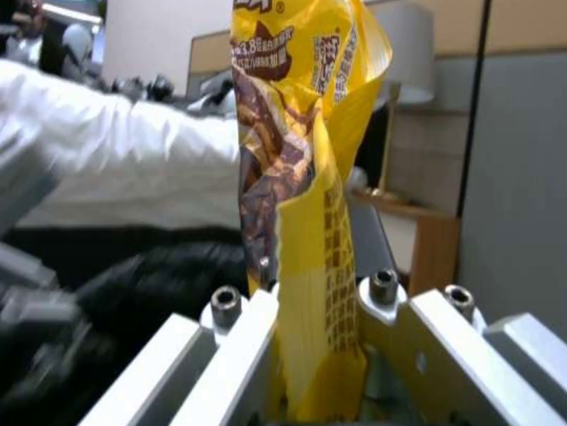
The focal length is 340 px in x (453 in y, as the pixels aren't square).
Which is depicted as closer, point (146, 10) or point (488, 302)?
point (488, 302)

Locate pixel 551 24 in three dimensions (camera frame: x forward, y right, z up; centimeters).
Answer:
(114.2, 94.3, 49.7)

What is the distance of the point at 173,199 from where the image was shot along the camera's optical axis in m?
0.896

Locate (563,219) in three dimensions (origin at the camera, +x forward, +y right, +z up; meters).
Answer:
(1.112, 0.951, -0.016)

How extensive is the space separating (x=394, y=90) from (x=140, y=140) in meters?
0.989

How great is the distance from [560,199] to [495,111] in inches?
12.75

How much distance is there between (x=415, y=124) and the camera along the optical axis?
1466 millimetres

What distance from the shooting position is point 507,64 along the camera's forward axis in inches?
48.57

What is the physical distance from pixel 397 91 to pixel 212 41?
160.0 cm

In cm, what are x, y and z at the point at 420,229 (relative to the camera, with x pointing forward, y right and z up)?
(110.7, 45.0, -4.0)

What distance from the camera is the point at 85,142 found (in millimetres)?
726

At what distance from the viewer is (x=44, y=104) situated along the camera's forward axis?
68.3 centimetres

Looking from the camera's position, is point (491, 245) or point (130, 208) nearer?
point (130, 208)

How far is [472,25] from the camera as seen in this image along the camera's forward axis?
1.322 metres

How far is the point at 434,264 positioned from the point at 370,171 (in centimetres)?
49.7

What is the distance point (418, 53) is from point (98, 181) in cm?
112.2

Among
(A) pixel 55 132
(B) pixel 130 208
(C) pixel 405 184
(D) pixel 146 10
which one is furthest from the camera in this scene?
(D) pixel 146 10

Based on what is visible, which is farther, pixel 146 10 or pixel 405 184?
pixel 146 10

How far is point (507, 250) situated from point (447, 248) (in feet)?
0.716

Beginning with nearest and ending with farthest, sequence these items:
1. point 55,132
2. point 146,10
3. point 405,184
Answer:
point 55,132 → point 405,184 → point 146,10

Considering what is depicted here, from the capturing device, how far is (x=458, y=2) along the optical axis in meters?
1.360

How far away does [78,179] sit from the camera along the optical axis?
721mm

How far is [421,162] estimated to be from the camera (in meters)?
1.448
